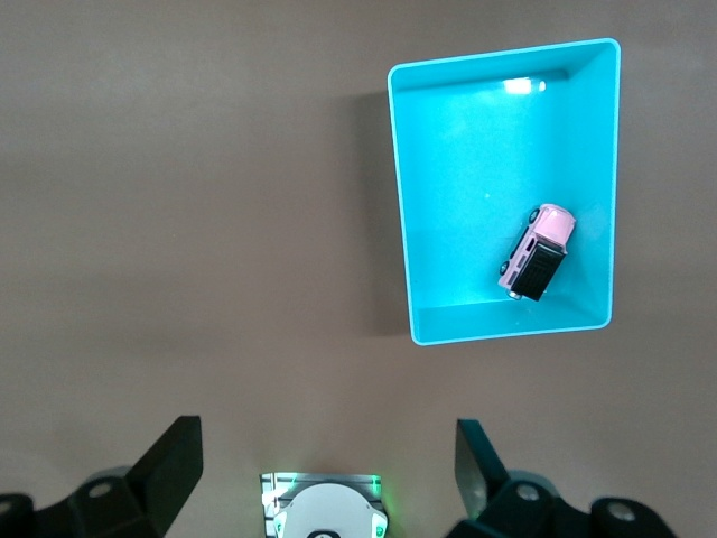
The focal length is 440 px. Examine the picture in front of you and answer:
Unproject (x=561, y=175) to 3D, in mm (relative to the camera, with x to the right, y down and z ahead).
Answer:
(247, -117, 531)

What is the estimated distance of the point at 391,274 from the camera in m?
0.57

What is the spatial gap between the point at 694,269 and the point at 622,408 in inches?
8.37

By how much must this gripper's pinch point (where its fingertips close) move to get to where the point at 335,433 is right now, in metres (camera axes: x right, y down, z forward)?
(-0.027, 0.179, 0.472)

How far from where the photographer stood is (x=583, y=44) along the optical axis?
40.2cm

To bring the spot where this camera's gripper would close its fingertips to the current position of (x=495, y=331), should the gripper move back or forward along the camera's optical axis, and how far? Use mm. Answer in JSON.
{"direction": "forward", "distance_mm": 322}

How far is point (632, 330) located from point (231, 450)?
59.6 centimetres

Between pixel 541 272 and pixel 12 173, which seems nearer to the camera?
pixel 541 272

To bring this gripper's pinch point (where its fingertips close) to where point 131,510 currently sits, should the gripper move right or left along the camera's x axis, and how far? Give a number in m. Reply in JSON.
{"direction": "left", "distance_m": 0.044}

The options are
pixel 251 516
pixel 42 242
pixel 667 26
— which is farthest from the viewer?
pixel 251 516

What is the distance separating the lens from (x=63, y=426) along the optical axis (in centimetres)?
64.5

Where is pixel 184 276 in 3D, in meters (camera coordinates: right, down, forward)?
(-0.237, 0.007, 0.578)

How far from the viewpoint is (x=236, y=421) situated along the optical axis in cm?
63.5

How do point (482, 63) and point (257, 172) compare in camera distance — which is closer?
point (482, 63)

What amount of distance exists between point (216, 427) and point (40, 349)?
0.895 feet

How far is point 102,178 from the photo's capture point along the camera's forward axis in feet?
1.80

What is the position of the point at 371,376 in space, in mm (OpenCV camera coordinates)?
(14, 148, 609)

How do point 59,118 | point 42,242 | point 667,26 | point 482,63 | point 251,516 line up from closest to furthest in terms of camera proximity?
point 482,63
point 667,26
point 59,118
point 42,242
point 251,516

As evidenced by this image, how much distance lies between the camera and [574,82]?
485mm

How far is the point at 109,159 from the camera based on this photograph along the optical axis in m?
0.54

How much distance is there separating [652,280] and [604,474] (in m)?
0.30

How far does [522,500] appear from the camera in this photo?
10.2 cm

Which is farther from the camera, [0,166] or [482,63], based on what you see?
[0,166]

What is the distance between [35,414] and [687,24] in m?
1.00

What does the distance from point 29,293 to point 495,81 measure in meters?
0.67

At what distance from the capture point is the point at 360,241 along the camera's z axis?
560mm

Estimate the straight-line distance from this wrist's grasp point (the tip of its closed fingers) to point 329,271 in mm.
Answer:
412
